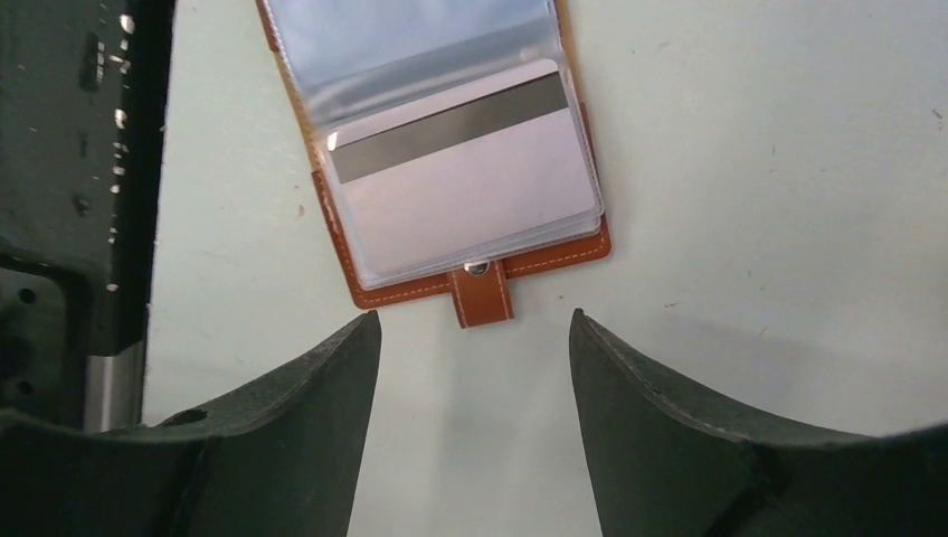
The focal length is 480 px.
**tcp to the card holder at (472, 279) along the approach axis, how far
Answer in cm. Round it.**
3 cm

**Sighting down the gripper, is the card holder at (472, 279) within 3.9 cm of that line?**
yes

